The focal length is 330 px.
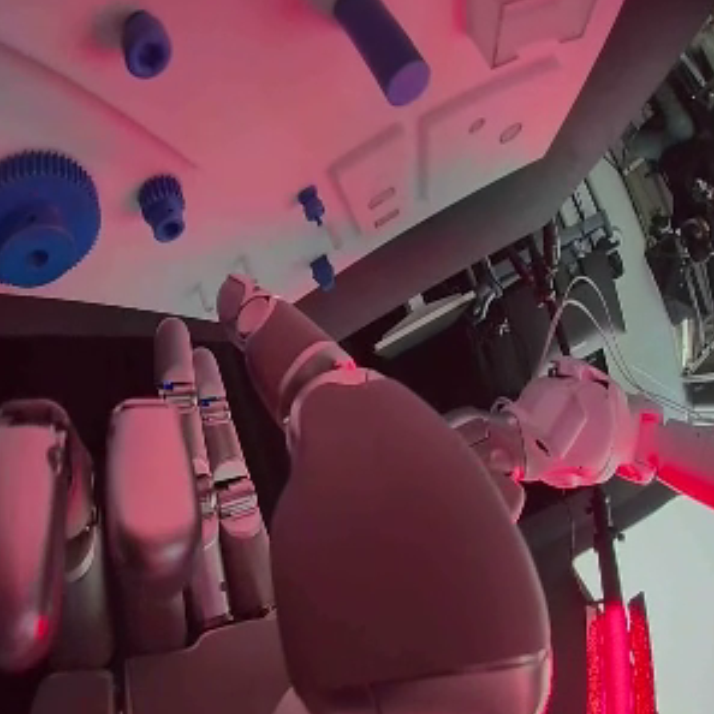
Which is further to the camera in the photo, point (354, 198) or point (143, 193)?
point (354, 198)

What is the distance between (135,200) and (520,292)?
5.349 feet

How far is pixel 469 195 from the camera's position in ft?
1.19

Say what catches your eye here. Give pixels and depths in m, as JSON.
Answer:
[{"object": "gear", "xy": [27, 215], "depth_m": 0.080}]

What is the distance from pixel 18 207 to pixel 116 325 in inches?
6.67

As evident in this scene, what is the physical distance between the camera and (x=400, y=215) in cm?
30.7

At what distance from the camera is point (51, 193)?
8.5cm

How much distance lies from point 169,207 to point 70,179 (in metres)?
0.05

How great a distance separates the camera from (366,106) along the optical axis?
16.9cm

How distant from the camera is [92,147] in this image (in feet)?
0.31

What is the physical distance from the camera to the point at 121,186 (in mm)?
120

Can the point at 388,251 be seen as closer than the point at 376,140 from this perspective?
No

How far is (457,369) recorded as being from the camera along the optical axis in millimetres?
2618

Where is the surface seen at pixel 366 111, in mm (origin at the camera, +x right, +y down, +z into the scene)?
(10, -113, 172)

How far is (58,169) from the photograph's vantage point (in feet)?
0.28

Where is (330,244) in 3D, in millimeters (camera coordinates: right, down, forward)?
(-23, -87, 308)

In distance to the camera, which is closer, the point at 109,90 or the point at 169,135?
the point at 109,90

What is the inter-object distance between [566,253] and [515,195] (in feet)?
3.90
